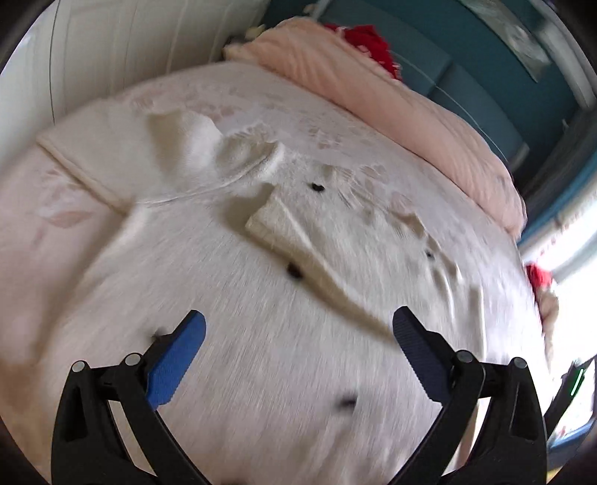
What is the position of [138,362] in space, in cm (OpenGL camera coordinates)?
(-5.8, -4.3, -6.1)

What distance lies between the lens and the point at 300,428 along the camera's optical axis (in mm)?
149

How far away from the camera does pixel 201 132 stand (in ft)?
0.953

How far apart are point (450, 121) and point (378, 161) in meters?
0.778

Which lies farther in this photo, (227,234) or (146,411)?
(227,234)

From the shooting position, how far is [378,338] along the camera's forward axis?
0.767 feet

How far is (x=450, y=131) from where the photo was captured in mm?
754

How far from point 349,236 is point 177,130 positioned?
0.291 meters

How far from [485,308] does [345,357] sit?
42.4 cm

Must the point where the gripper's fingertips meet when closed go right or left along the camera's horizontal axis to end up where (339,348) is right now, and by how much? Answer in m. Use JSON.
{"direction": "right", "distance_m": 0.042}

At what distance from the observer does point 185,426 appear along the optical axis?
114mm

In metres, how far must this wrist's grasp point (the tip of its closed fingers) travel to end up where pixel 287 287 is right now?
0.094

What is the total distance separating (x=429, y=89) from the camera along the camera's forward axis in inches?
43.06

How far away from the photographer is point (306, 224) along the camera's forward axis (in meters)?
0.282

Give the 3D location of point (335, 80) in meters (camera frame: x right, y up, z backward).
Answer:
(0.129, 0.563, -0.639)

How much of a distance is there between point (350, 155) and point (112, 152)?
42.4 cm

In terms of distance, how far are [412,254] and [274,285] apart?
9.85 inches

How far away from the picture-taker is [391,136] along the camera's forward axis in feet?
2.290

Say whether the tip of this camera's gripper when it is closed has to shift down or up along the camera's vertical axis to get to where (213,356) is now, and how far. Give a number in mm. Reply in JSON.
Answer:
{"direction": "down", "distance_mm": 55}

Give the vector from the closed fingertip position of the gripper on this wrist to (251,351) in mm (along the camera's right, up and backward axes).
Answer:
(-38, -55, -44)

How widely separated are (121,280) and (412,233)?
16.93 inches

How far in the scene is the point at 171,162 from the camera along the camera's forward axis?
239mm

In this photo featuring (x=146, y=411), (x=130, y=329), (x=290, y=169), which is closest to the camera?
(x=146, y=411)

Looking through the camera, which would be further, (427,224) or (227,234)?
(427,224)

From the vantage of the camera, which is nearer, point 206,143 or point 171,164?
point 171,164

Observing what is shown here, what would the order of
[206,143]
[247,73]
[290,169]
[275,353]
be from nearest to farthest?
[275,353], [206,143], [290,169], [247,73]

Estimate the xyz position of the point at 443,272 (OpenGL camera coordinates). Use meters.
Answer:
(0.270, -0.053, -0.363)
